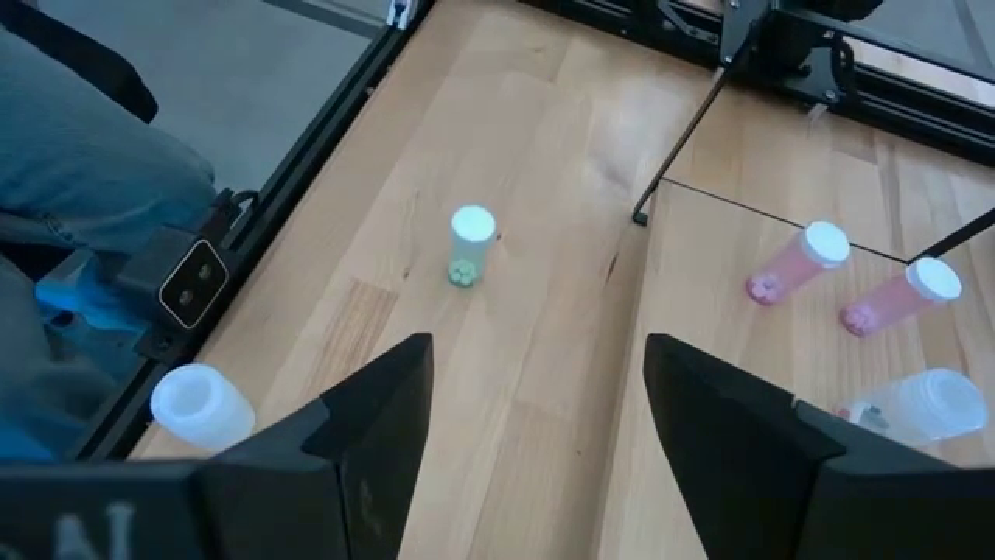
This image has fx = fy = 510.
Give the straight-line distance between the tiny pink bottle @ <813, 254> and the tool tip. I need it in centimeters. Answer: 24.6 cm.
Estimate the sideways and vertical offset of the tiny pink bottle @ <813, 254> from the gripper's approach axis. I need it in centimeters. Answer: Right: 16.9 cm, down: 3.1 cm.
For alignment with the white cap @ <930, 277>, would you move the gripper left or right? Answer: Right.
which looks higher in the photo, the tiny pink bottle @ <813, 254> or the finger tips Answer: The tiny pink bottle @ <813, 254>.
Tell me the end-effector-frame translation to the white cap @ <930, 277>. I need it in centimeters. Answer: Right: 23.8 cm, down: 4.4 cm, forward: 17.3 cm.
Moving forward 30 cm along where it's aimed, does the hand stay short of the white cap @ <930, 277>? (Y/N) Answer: N.
